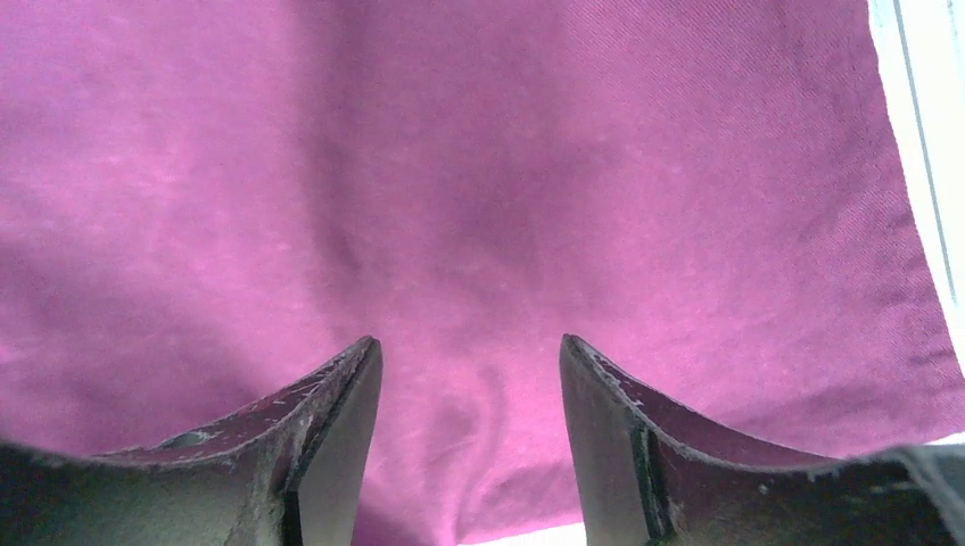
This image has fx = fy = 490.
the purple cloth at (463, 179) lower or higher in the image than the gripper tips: Higher.
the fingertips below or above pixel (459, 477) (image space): Above.
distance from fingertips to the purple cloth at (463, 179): 5.3 centimeters.
